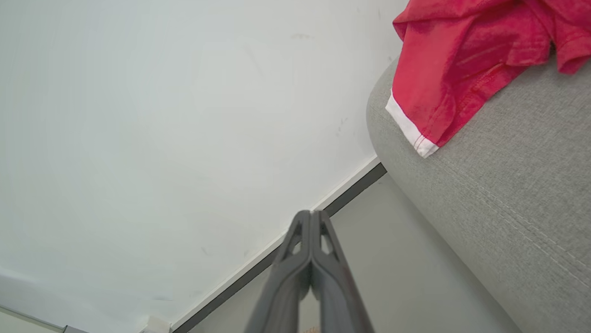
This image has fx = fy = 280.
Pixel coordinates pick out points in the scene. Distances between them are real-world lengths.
Prompt: dist point (187, 313) to point (270, 243)? Tell me briefly.
Response: roughly 448 mm

Prompt: dist point (454, 111) to point (308, 106)? Tell me briefly.
Response: roughly 475 mm

Prompt: dist point (123, 101) to point (425, 315)? Tell me briefly.
Response: roughly 772 mm

